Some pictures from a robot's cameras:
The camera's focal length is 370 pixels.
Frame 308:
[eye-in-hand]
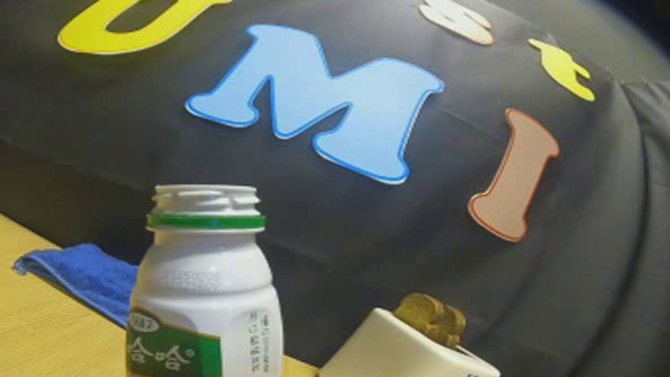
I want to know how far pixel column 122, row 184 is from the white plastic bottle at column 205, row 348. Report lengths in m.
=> 0.603 meters
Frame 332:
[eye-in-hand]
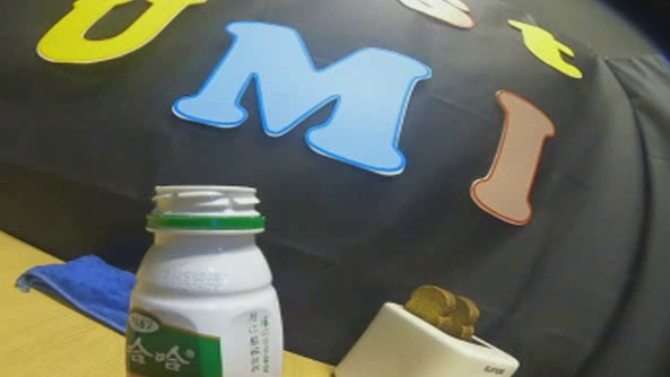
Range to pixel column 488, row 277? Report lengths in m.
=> 0.605 meters
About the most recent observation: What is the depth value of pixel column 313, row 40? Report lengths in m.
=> 0.656 meters
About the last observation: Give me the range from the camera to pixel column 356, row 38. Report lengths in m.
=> 0.666 meters
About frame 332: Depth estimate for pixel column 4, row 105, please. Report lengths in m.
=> 0.557 meters
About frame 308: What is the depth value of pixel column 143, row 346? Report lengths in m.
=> 0.093 meters
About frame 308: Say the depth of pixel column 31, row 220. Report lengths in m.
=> 0.554 meters
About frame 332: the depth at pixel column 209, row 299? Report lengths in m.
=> 0.100 meters
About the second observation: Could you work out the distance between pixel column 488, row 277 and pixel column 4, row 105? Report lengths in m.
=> 1.027 meters
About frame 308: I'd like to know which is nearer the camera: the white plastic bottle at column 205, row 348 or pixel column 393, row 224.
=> The white plastic bottle at column 205, row 348
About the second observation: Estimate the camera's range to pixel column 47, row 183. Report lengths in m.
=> 0.566 meters
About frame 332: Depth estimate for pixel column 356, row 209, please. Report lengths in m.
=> 0.595 meters
